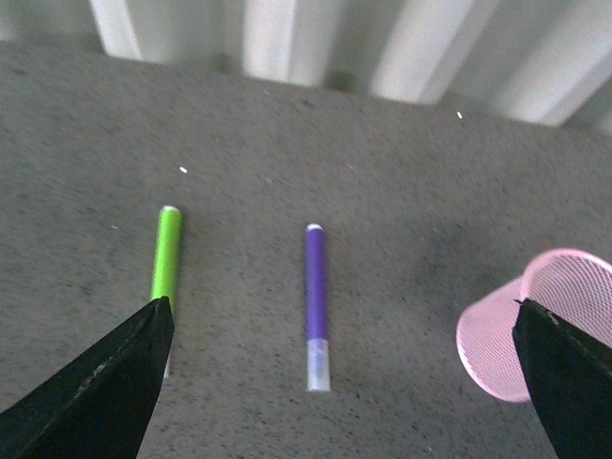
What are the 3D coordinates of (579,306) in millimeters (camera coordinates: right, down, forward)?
(194, 55, 303)

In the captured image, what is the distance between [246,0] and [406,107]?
0.656ft

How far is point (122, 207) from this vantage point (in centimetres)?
35.2

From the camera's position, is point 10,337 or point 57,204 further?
point 57,204

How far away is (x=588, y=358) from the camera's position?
3.09 inches

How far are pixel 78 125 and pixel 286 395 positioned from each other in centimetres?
30.0

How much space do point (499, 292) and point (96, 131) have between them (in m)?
0.368

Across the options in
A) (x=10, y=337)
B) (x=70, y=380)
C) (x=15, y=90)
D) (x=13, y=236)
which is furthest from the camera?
(x=15, y=90)

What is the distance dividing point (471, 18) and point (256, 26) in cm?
20.1

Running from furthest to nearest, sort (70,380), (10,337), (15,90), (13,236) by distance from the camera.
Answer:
(15,90) > (13,236) > (10,337) > (70,380)

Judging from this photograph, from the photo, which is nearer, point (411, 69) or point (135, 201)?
point (135, 201)

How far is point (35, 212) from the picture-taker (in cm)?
33.7

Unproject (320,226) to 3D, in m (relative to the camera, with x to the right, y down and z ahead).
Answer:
(0.013, -0.003, 0.377)

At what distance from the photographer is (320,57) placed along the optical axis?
437 mm

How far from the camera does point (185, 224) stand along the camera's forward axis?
35.5 cm

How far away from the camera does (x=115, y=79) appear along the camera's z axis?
1.379ft

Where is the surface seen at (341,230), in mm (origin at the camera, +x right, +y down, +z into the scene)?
(32, 1, 379)

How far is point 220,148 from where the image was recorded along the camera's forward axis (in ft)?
1.313

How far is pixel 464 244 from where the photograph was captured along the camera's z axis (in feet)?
1.294

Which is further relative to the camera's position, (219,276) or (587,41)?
(587,41)

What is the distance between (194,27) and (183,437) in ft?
1.255

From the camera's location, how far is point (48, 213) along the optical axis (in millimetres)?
338

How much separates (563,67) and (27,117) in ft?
1.725
